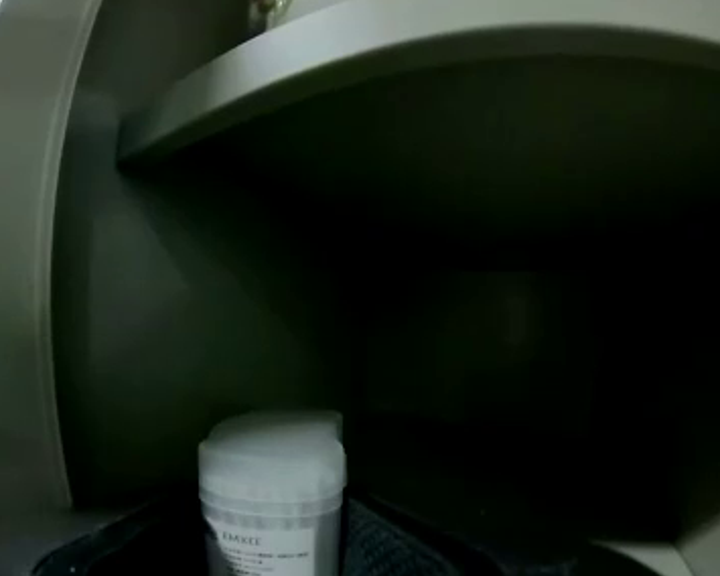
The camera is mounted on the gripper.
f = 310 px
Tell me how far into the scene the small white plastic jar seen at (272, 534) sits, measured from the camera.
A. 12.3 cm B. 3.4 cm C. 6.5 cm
C.
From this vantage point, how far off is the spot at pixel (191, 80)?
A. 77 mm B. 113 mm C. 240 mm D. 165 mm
A.
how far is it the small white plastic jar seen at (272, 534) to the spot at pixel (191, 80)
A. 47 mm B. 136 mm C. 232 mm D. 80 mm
B.
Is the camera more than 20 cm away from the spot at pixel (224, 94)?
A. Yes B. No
B.
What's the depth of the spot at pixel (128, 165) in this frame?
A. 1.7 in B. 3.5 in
B.
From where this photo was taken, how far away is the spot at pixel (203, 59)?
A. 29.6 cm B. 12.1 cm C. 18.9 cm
B.
